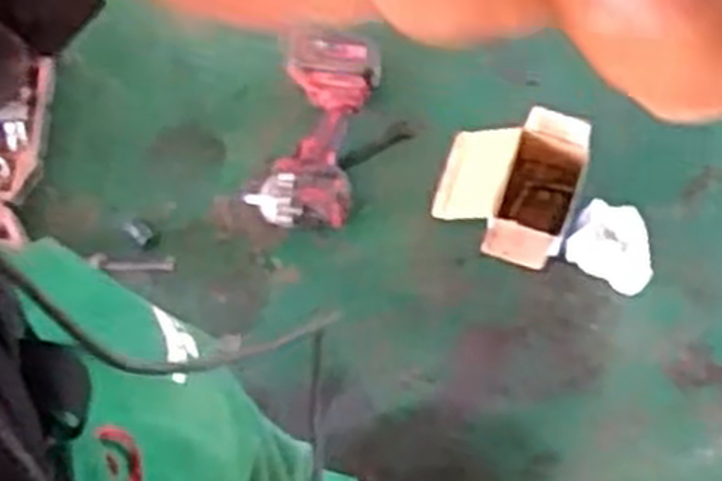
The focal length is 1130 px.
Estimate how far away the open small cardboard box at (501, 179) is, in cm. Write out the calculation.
Opposite edges: (540, 107), (490, 257)
True span parallel to the image plane ≈ 20.5 cm
Span in the image = √((540 − 490)² + (257 − 107)²) = 158 px
Distance from the camera = focal length × true span / span in the image = 1130 × 20.5 / 158 = 146.6 cm
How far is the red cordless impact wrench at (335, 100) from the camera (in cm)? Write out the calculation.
Opposite edges: (333, 36), (291, 229)
True span parallel to the image plane ≈ 26.2 cm
Span in the image = √((333 − 291)² + (229 − 36)²) = 198 px
Distance from the camera = focal length × true span / span in the image = 1130 × 26.2 / 198 = 149.5 cm
